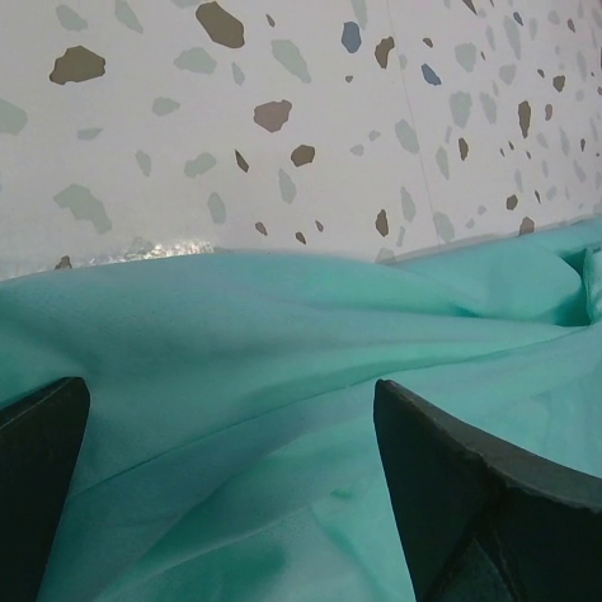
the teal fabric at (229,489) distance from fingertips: 4.6 centimeters
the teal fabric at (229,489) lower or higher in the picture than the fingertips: lower
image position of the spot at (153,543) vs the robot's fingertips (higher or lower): lower
